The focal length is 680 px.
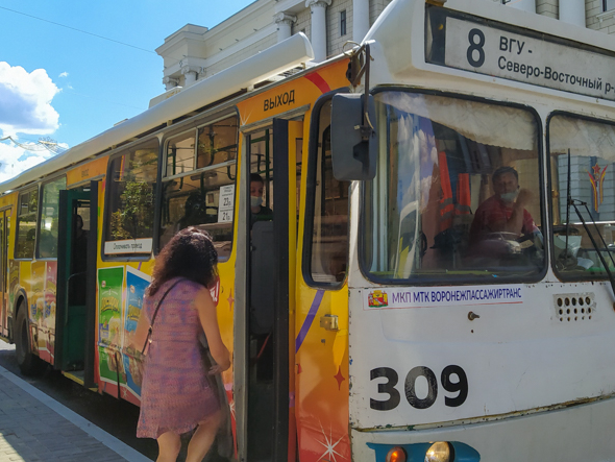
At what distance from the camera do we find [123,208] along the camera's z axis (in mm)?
6567

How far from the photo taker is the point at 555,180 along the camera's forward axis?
3998 mm

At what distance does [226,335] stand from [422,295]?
1642 millimetres

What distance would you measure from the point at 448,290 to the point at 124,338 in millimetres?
3734

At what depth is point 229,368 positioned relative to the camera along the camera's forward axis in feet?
14.7

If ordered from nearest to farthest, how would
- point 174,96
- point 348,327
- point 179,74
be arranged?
1. point 348,327
2. point 174,96
3. point 179,74

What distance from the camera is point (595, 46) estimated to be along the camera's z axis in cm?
430

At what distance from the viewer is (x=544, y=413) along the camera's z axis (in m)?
3.67

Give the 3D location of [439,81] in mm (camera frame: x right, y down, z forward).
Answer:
(706, -797, 3662)

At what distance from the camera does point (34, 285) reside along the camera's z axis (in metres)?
9.24

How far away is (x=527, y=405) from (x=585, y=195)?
134cm

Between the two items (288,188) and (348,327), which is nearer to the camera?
(348,327)

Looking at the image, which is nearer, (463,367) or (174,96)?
(463,367)

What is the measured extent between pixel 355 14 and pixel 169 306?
37457mm

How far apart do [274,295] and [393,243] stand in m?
0.86

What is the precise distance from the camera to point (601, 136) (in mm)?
4343

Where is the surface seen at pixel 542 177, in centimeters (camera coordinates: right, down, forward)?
(136, -31, 395)

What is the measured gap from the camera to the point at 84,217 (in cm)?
801

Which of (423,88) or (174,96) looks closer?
(423,88)

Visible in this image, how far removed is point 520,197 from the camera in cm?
389

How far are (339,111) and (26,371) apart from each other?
798cm

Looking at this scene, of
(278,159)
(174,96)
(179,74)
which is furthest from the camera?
(179,74)

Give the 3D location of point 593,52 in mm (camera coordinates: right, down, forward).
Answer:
(1805, -1124, 4310)
